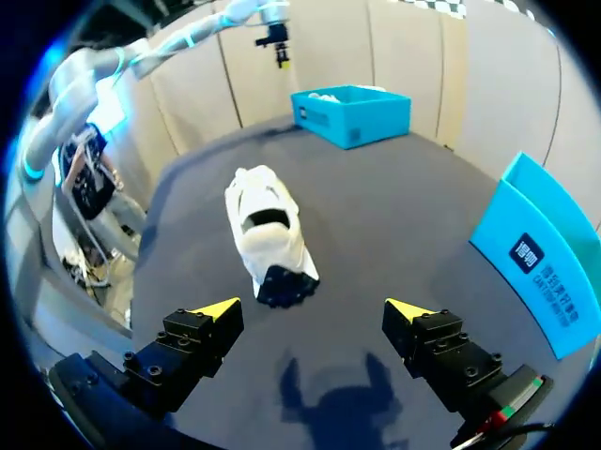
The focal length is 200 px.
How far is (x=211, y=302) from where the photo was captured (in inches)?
10.42

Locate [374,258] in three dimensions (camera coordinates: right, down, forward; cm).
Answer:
(9.2, 4.2, 29.0)

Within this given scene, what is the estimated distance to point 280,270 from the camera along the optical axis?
205mm

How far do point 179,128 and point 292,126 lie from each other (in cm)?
143.9

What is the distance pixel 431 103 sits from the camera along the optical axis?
5.249 ft

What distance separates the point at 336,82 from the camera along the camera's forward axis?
1542mm

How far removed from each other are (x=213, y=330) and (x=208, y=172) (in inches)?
24.68

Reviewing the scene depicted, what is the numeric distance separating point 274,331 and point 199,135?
1.89 meters

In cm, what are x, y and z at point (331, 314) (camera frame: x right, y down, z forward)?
(2.3, 11.0, 24.1)

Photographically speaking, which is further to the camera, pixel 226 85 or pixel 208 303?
pixel 226 85

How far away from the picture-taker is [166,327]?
0.208 ft

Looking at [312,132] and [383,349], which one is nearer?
[383,349]

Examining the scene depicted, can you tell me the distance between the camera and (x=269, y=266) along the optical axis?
201 millimetres

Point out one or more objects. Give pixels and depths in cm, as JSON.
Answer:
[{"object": "sneaker", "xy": [268, 230], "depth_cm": 19.0}]

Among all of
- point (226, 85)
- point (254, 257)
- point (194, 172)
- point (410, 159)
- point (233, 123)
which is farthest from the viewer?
point (233, 123)

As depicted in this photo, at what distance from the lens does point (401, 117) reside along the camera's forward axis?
21.35 inches

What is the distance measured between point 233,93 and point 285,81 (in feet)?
1.68

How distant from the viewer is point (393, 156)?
1.619ft
